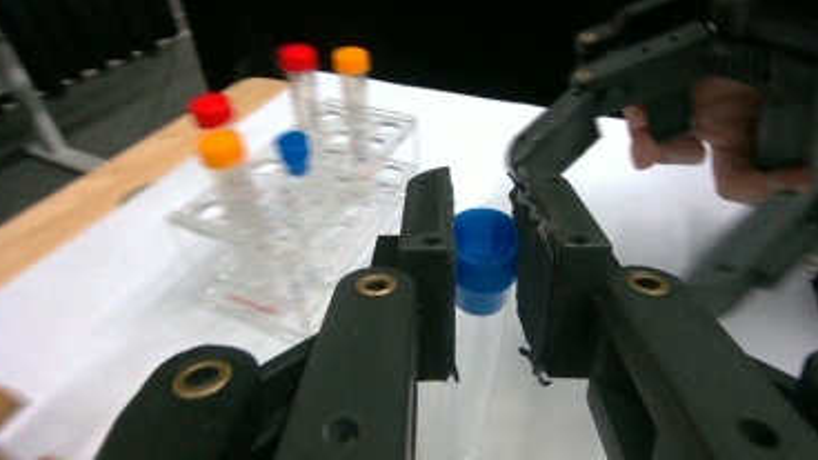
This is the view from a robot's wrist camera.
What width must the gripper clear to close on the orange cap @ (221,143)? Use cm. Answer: 1.9
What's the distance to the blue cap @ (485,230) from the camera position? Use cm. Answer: 9.2
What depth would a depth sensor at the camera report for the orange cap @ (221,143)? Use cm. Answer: 22.9
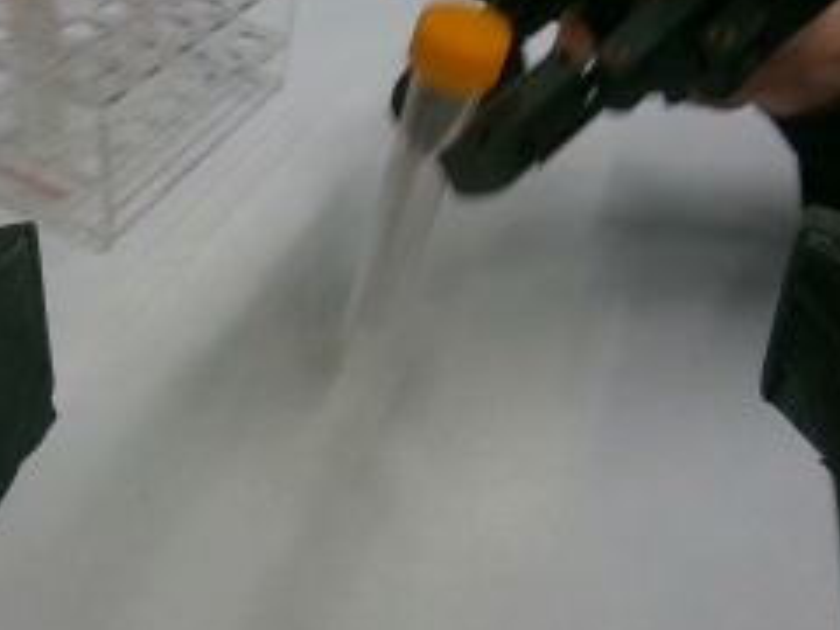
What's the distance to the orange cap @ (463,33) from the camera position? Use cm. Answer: 16.3
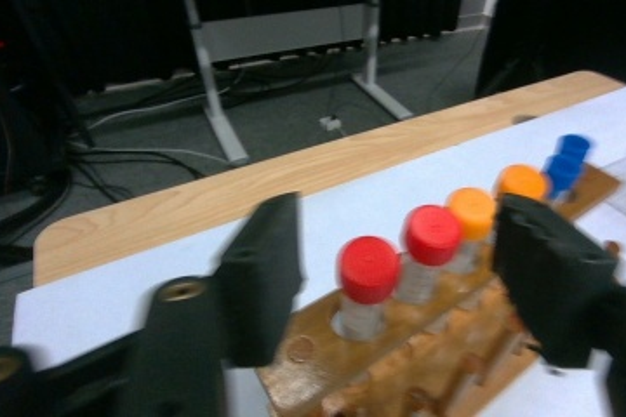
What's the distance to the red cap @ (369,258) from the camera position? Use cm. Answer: 12.4
